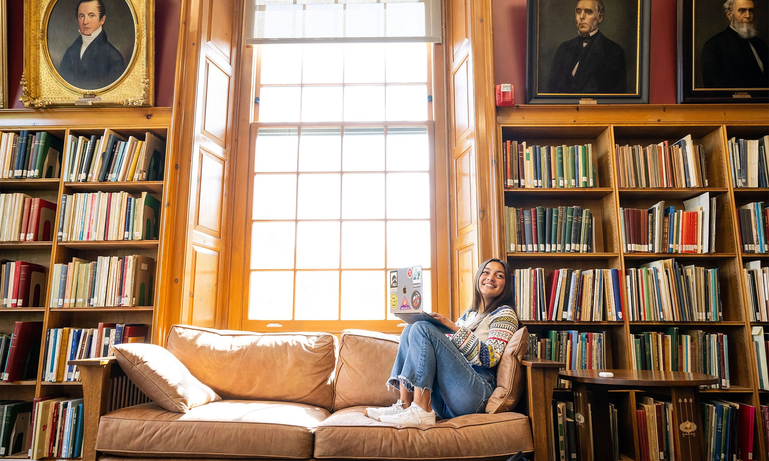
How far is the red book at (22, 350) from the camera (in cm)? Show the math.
Endpoints: (30, 321), (17, 380)
Actual size ≈ 36.1 cm
Size in the image = √((30 − 17)² + (380 − 321)²) = 60 px
Focal length ≈ 520 px
Depth = focal length × actual size / size in the image = 520 × 36.1 / 60 = 312.9 cm
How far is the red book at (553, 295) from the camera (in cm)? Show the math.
Endpoints: (555, 269), (549, 320)
Actual size ≈ 29.9 cm
Size in the image = √((555 − 549)² + (320 − 269)²) = 51 px
Depth = focal length × actual size / size in the image = 520 × 29.9 / 51 = 304.9 cm
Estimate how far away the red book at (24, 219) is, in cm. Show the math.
Endpoints: (28, 196), (21, 241)
Actual size ≈ 28.4 cm
Size in the image = √((28 − 21)² + (241 − 196)²) = 46 px
Depth = focal length × actual size / size in the image = 520 × 28.4 / 46 = 321.0 cm
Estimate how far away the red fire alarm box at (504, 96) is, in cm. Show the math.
Endpoints: (504, 83), (504, 107)
Actual size ≈ 14.5 cm
Size in the image = 107 − 83 = 24 px
Depth = focal length × actual size / size in the image = 520 × 14.5 / 24 = 314.2 cm
